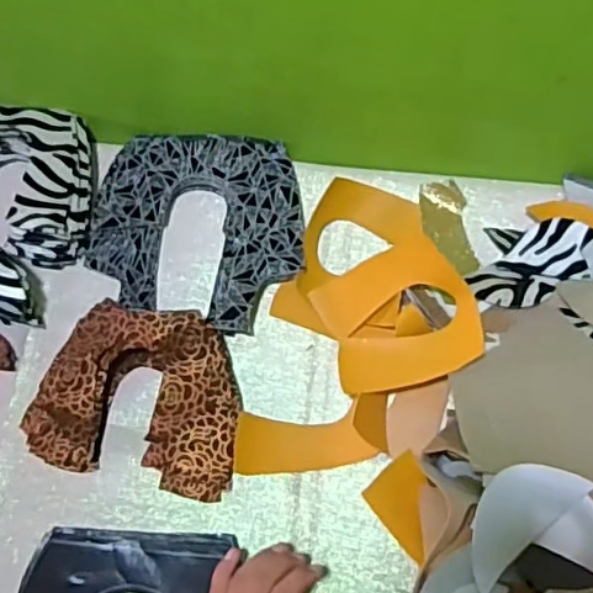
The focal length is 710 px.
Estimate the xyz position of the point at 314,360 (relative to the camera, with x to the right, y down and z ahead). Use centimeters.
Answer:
(1.7, 5.7, 63.7)

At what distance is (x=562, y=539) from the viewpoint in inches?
18.65

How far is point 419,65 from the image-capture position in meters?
0.558

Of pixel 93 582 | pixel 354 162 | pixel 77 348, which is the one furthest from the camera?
pixel 354 162

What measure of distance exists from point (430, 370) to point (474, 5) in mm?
274

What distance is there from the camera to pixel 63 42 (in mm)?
597

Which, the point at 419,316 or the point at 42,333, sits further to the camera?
the point at 42,333

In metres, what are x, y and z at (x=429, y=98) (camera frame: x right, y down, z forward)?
(0.110, -0.165, 0.592)

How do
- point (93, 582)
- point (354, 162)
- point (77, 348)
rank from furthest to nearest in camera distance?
point (354, 162)
point (77, 348)
point (93, 582)

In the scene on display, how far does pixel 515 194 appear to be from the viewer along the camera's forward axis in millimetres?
670

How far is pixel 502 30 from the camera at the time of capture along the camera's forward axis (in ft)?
1.643

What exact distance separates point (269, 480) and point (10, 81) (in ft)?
1.420

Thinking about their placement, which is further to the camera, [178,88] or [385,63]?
[178,88]

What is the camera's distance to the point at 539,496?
1.563 feet

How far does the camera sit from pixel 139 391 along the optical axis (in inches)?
24.52

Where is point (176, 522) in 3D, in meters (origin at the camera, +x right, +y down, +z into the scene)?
(-0.099, 0.188, 0.594)

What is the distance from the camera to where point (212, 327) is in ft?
2.009

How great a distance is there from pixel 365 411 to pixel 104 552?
0.233 m

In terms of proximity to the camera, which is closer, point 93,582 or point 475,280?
point 93,582

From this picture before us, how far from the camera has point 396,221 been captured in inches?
26.18

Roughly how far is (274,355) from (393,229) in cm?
16.2

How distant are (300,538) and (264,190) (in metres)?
0.307

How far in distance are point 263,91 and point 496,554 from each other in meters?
0.415
